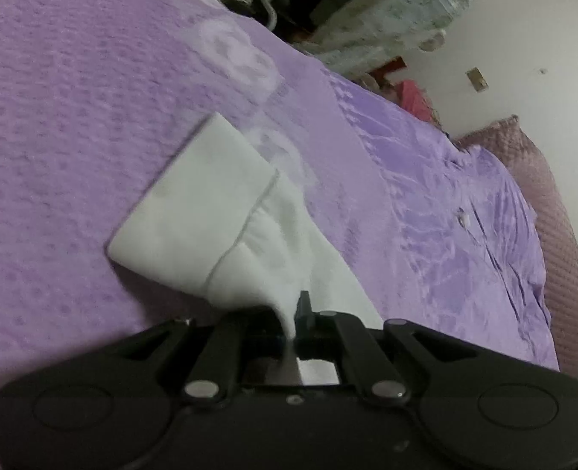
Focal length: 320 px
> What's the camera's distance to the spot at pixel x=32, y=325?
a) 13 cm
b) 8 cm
b) 8 cm
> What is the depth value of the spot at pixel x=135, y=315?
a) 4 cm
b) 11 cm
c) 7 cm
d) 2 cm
b) 11 cm
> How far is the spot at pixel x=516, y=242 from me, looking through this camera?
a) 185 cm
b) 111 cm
b) 111 cm
